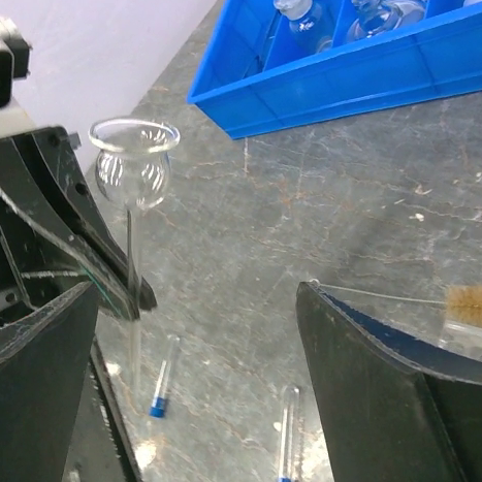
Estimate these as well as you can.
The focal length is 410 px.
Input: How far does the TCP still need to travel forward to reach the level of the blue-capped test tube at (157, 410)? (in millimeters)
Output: It's 49 millimeters.
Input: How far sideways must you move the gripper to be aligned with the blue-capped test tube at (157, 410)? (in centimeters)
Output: 4 centimeters left to line up with the blue-capped test tube at (157, 410).
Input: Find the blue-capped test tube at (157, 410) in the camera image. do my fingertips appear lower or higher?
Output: The fingertips are higher in the camera image.
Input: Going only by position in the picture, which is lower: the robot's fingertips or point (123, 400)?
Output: Point (123, 400) is lower in the picture.
